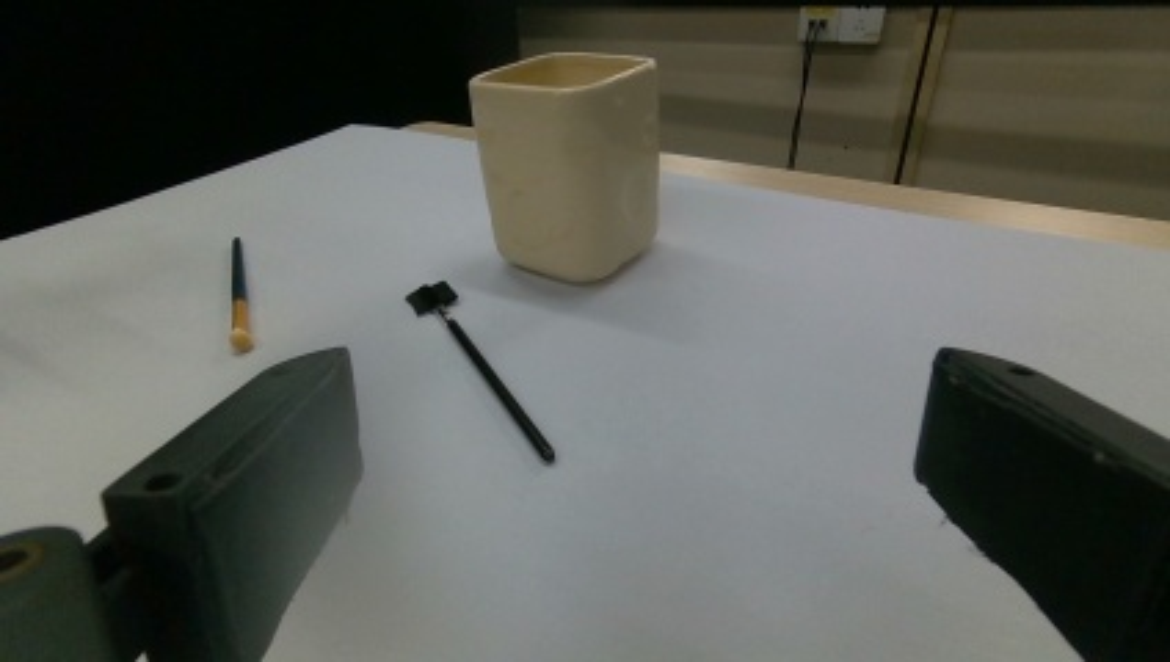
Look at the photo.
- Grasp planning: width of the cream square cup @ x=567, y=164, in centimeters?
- ~9.8 centimeters
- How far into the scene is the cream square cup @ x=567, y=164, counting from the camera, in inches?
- ~11.8 inches
